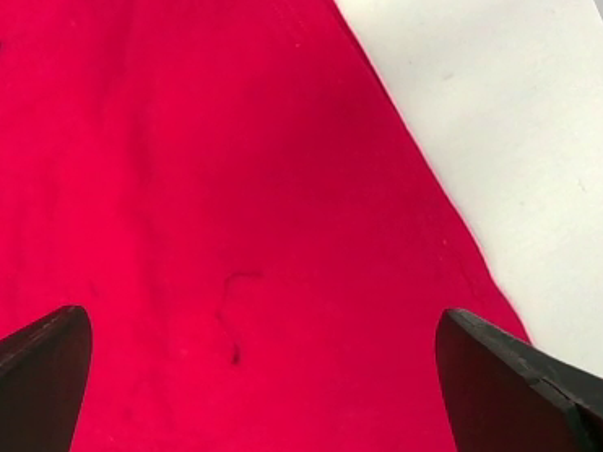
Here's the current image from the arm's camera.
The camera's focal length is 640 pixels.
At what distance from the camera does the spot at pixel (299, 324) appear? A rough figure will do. About 34 cm from the camera.
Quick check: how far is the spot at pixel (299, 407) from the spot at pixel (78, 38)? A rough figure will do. Roughly 22 cm in a straight line.
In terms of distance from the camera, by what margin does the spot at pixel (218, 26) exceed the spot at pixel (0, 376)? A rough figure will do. 21 cm farther.
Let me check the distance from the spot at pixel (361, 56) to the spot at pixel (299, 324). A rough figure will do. I get 14 cm.
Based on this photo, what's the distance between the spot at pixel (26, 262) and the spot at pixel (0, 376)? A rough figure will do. About 23 cm, straight-line.
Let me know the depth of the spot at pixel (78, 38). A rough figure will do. Roughly 30 cm from the viewpoint.
